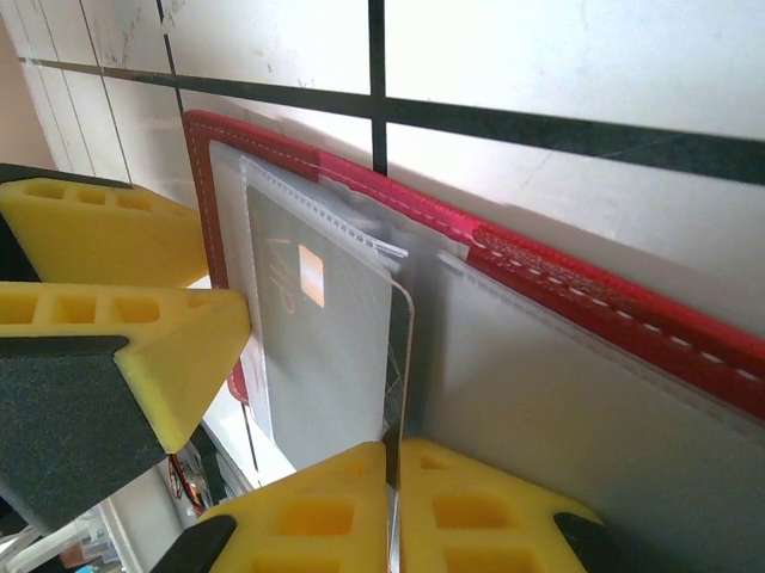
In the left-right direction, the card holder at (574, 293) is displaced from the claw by 0.022 metres right.
